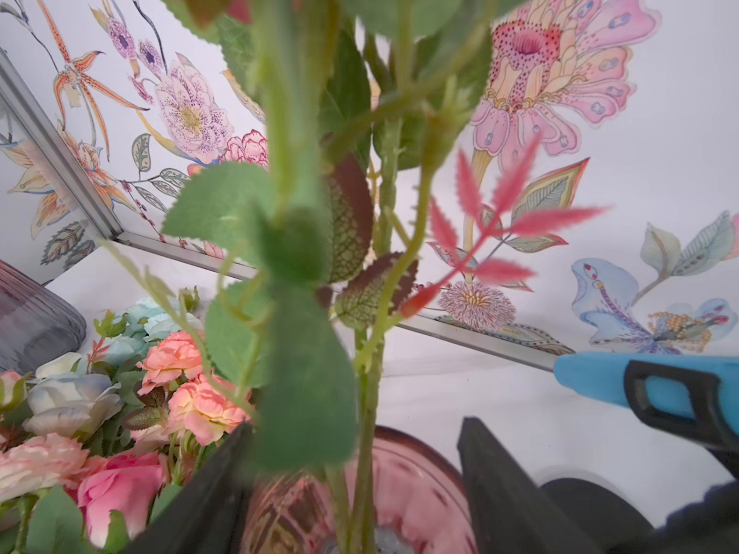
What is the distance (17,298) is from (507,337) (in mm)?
602

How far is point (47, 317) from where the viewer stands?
0.380 meters

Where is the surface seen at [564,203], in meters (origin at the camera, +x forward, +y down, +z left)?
(0.288, -0.062, -0.174)

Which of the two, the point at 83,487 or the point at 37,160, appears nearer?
the point at 83,487

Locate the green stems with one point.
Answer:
(367, 411)

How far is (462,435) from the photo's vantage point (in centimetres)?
9.9

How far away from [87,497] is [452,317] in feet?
1.290

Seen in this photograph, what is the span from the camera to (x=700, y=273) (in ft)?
0.943

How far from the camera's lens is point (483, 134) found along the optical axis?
0.274 meters

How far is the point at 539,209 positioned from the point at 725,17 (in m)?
0.147

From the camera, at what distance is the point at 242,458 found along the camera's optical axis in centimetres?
8.6

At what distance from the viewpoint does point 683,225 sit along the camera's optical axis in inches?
10.54

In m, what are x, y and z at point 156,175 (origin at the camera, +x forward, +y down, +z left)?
(0.473, -0.149, 0.335)

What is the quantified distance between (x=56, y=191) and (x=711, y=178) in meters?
0.891

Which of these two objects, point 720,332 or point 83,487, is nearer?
point 83,487

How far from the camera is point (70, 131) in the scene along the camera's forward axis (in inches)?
19.05

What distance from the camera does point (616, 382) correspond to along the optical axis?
0.197 m
